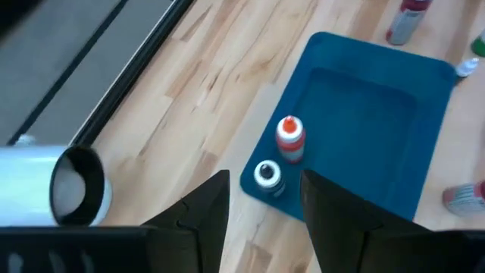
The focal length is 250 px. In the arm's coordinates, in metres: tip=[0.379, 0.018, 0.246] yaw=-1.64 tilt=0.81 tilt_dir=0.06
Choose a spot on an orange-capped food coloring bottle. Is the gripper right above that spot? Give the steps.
Orange-capped food coloring bottle: pixel (290, 130)
Where the gripper would land: (276, 232)
Offset right in the image ~ 0.022 m
Offset up in the image ~ 0.095 m
Image right, in the arm's axes = (cos(yaw), sin(yaw)) = (cos(-1.64), sin(-1.64)) = (-0.069, -0.998)
Image up, in the arm's axes = (-sin(yaw), cos(yaw)) = (0.998, -0.069)
Move = offset right * image right + offset up * image up = 0.022 * (-0.069, -0.998) + 0.095 * (0.998, -0.069) = (0.093, -0.029) m
New position = tip + move = (0.379, 0.018) + (0.093, -0.029) = (0.472, -0.011) m
Distance to move = sqrt(0.093**2 + (-0.029)**2) = 0.097 m
Lined up (within 0.02 m)? 0.097 >= 0.02, so no
